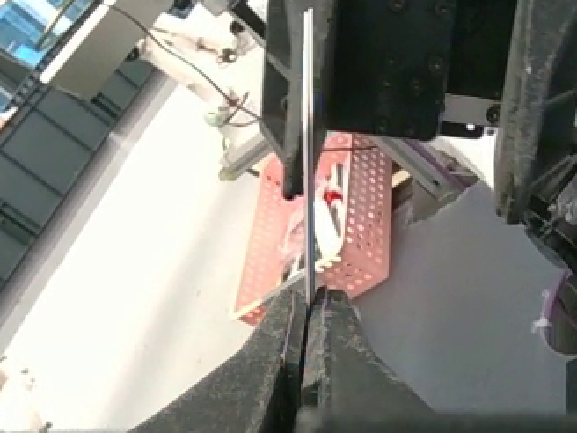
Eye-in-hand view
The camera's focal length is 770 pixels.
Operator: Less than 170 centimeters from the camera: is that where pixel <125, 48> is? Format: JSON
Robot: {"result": true}
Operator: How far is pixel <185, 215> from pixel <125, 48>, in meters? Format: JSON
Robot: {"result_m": 1.61}
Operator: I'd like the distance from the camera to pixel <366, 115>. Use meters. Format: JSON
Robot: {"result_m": 0.25}
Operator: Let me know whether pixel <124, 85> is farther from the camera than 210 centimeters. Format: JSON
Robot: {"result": true}
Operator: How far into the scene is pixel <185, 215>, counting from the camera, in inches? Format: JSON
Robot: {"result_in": 106}
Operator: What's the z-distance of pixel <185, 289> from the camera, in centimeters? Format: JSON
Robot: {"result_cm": 241}
